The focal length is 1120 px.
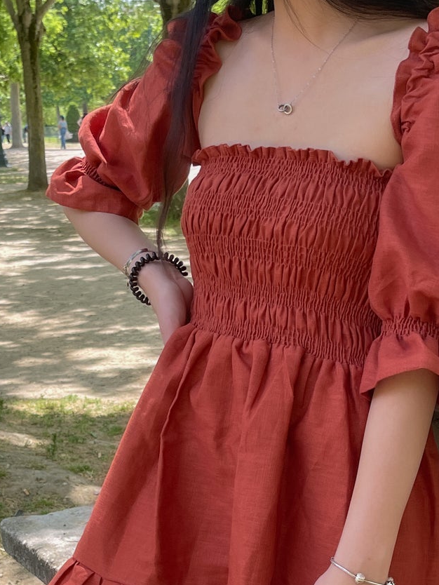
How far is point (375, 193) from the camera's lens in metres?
1.60

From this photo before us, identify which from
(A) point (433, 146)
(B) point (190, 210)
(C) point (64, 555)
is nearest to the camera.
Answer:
(A) point (433, 146)

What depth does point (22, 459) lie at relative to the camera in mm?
5107

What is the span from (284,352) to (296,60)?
0.49 m

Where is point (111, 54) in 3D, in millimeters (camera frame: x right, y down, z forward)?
(-4283, -9521, 45710)

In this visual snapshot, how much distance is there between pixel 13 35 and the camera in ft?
117

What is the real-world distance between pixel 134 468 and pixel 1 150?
31002 millimetres

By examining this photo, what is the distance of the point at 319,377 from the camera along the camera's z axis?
62.4 inches

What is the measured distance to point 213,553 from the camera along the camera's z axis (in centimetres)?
165

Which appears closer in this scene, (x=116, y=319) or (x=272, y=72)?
(x=272, y=72)

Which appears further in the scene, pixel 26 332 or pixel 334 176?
pixel 26 332

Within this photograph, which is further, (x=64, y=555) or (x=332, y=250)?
(x=64, y=555)

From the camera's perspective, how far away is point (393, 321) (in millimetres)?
1475

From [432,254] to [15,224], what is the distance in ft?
50.6

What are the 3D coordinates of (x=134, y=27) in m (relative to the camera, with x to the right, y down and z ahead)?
(-2.87, -8.99, 38.83)

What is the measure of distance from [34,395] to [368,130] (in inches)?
204

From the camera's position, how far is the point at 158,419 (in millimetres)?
1708

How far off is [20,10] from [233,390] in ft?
62.7

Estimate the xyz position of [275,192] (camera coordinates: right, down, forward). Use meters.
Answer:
(0.08, -0.15, 1.65)

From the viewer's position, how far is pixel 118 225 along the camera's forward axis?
204 centimetres

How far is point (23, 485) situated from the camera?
15.6 ft

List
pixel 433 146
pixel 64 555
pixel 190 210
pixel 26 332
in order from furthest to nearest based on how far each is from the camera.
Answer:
pixel 26 332, pixel 64 555, pixel 190 210, pixel 433 146

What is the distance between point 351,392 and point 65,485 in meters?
3.37
